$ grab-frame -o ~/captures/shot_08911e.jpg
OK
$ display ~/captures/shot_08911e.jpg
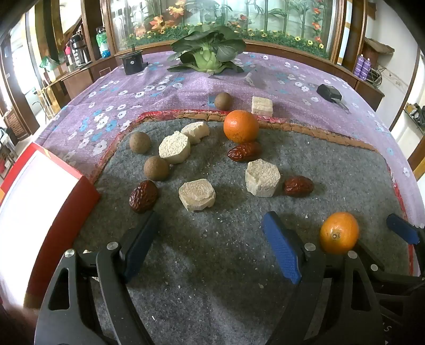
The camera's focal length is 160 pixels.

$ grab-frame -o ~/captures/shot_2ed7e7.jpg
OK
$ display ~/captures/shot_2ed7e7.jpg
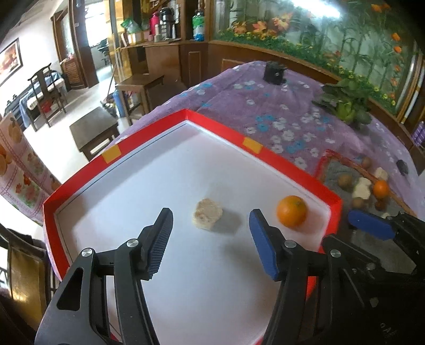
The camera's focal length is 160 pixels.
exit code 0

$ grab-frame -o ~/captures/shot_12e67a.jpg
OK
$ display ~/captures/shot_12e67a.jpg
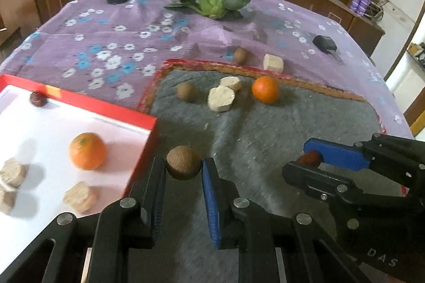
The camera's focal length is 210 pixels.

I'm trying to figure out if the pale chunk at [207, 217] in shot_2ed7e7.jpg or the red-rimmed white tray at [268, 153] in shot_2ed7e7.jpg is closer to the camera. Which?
The pale chunk.
